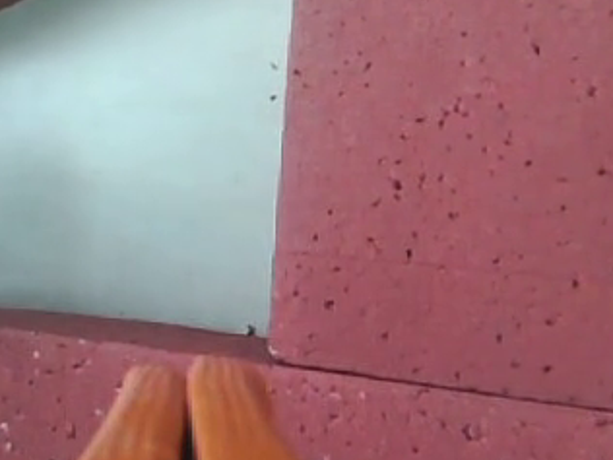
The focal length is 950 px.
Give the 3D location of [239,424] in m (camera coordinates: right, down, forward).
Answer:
(-0.007, 0.020, 0.099)

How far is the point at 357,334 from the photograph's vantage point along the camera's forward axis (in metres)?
0.225

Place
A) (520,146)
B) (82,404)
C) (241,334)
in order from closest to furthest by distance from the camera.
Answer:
1. (520,146)
2. (82,404)
3. (241,334)

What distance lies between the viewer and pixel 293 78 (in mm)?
230

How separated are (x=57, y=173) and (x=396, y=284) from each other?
128 mm

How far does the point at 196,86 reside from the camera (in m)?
0.288

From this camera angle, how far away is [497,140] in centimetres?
21.9

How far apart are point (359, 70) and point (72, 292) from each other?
125 mm

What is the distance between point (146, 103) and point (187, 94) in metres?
0.014

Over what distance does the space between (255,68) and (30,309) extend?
0.344ft

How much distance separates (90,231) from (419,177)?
0.390 ft

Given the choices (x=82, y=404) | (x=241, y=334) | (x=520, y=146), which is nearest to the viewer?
(x=520, y=146)

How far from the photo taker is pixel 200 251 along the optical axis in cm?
28.8

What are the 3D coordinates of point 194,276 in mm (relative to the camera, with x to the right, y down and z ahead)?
(-34, 14, 288)

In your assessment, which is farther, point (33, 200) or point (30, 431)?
point (33, 200)

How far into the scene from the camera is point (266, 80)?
0.932ft

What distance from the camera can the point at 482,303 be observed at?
21.9cm

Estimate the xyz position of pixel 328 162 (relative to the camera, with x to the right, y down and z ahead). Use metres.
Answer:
(0.005, -0.016, 0.227)

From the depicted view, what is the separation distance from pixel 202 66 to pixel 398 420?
12.5cm

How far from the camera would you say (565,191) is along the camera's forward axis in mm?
216

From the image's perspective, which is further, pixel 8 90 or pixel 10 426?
pixel 8 90

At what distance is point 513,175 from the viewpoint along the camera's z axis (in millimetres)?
218

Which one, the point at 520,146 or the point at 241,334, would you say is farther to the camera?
the point at 241,334
